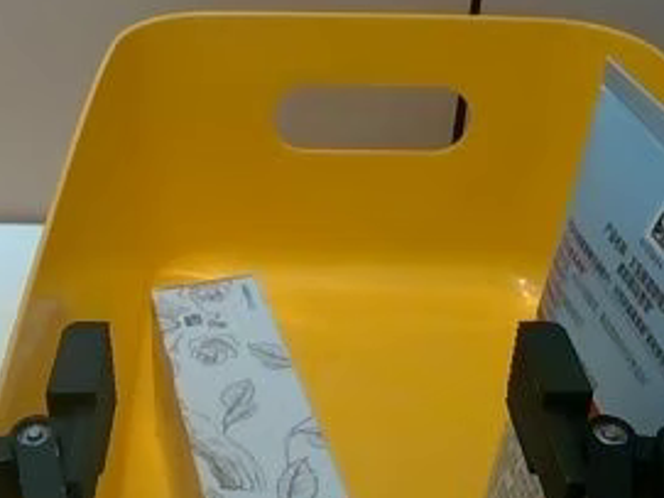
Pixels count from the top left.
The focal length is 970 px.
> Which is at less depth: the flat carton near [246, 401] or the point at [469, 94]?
The flat carton near [246, 401].
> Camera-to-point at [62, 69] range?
0.403 m.
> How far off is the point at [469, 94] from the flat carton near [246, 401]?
0.172 m.
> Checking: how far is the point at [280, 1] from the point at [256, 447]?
0.205 m.
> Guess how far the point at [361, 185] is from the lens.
0.405 m.
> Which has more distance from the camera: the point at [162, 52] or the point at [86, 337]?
The point at [162, 52].
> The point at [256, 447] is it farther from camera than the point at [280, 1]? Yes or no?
No.
